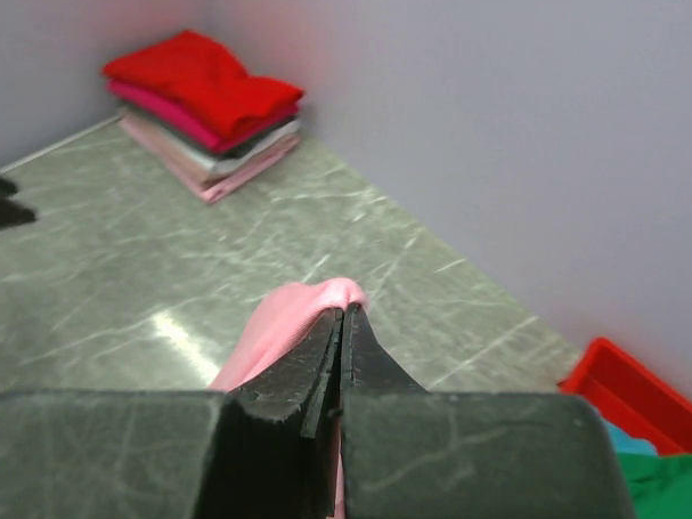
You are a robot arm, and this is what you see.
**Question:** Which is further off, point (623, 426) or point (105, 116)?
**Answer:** Point (105, 116)

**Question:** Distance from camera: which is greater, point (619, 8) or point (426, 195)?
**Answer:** Point (426, 195)

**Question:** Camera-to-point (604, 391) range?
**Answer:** 66.0 centimeters

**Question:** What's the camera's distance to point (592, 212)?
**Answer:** 55.7 centimeters

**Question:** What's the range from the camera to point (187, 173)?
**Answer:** 74.8 centimeters

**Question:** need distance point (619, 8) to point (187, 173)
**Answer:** 62.9 centimeters

